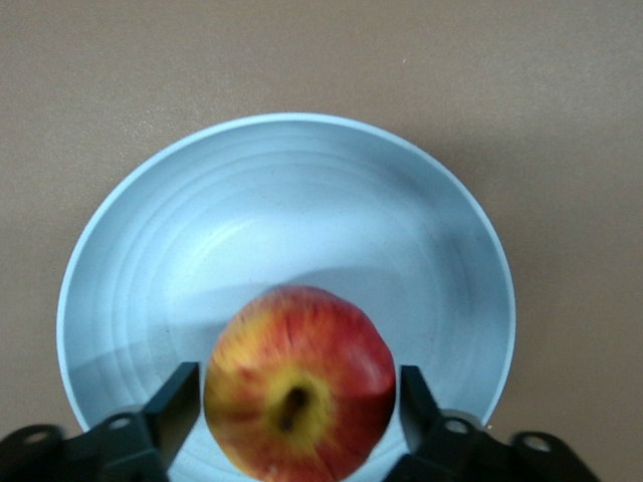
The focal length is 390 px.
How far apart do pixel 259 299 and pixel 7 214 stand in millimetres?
127

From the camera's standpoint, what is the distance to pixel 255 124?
0.502 ft

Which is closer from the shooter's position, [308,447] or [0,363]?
[308,447]

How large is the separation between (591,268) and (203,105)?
0.690 ft

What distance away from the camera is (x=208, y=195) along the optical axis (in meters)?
0.170

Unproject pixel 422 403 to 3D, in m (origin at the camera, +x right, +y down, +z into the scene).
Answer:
(0.031, 0.050, 0.124)

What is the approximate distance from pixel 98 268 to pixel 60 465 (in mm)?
85

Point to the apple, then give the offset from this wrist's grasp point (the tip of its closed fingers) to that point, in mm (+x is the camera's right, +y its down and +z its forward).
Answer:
(298, 388), offset (2, -14, -34)

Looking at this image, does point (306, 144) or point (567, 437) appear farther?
point (567, 437)

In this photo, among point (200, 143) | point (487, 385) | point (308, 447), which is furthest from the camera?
point (487, 385)

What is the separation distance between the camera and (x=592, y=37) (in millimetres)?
179

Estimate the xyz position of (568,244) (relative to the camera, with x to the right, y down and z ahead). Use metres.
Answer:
(0.126, 0.000, 0.200)

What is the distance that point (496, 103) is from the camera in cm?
18.2

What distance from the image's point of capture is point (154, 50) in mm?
165

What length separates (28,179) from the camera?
6.75 inches

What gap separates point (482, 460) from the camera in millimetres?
102

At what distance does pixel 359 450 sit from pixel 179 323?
10.2 centimetres

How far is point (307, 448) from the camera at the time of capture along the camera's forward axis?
5.06 inches
